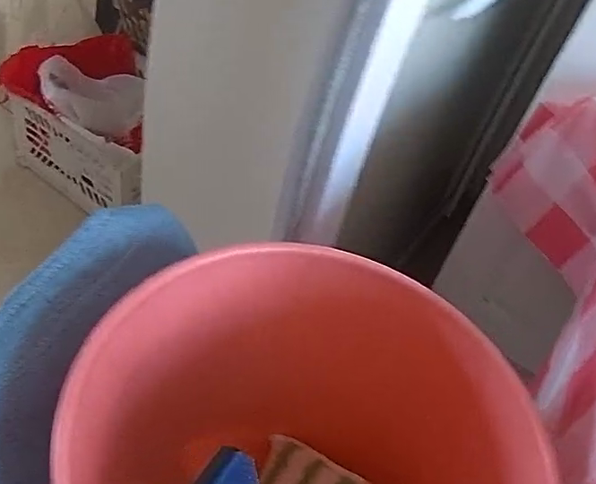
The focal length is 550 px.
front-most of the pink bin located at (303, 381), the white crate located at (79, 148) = the pink bin
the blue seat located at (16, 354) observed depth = 0.238 meters
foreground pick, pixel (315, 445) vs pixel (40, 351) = pixel (40, 351)
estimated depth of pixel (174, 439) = 0.343 meters
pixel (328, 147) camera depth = 0.340 meters
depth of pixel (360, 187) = 0.552 meters
